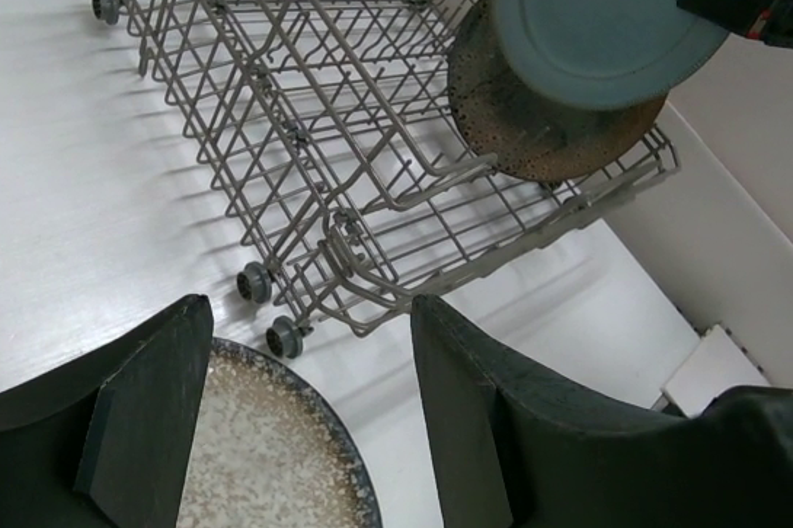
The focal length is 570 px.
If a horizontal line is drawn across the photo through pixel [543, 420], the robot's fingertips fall above it.
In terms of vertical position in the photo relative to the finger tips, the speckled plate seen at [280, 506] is further down.
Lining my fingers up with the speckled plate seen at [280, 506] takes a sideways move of 3.1 centimetres left.
